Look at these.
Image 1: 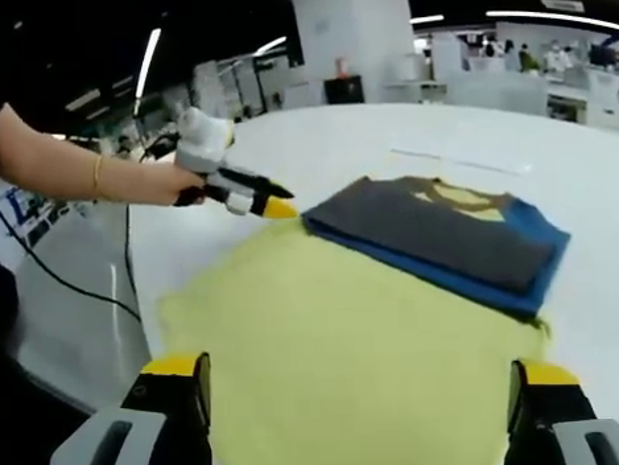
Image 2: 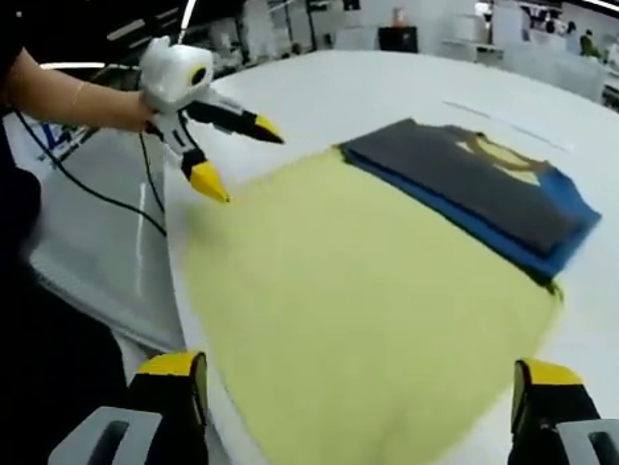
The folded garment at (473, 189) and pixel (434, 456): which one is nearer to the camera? Pixel (434, 456).
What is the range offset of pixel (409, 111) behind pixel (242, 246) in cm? About 19.2 cm.
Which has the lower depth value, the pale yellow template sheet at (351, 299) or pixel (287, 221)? The pale yellow template sheet at (351, 299).
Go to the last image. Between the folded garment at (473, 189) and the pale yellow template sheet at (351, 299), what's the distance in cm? About 18.5 cm.
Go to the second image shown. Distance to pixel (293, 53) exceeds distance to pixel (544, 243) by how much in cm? About 454.9 cm.
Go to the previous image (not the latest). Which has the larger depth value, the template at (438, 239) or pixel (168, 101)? Pixel (168, 101).
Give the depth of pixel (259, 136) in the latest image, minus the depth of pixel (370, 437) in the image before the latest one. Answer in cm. 18.0 cm.
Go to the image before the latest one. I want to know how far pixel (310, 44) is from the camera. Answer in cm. About 299.5 cm.
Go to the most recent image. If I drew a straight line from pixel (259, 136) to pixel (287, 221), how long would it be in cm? About 11.5 cm.
